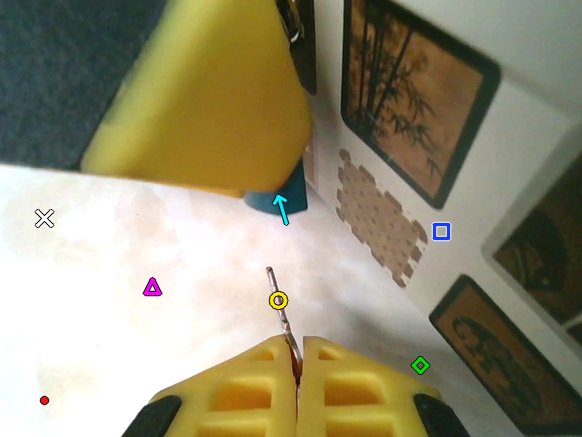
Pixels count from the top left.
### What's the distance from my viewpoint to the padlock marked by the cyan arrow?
2.8 in

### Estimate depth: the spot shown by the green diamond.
4.3 in

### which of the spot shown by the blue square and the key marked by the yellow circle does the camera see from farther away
the key marked by the yellow circle

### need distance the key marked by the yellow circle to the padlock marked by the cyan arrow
2.3 in

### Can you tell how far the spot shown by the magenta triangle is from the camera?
5.2 in

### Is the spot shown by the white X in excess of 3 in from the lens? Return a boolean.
true

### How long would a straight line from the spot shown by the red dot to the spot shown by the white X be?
2.9 in

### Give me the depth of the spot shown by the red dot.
4.7 in

